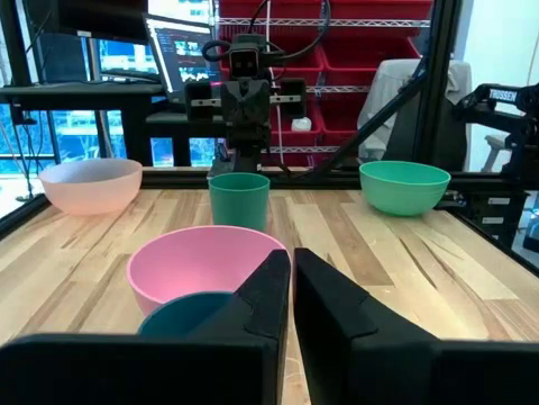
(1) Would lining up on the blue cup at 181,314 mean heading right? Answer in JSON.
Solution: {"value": false}
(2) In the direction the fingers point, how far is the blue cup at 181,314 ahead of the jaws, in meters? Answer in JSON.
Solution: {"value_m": 0.094}
